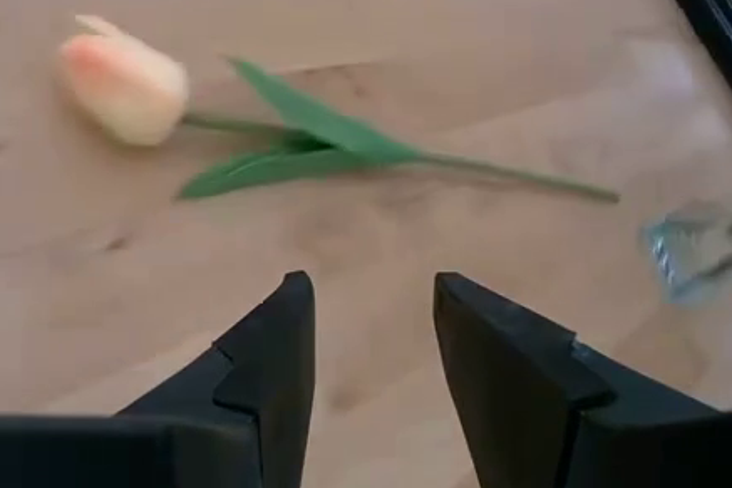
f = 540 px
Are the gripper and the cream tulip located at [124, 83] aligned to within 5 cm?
No.

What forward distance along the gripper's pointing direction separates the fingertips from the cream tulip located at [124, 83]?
Approx. 3.7 in.

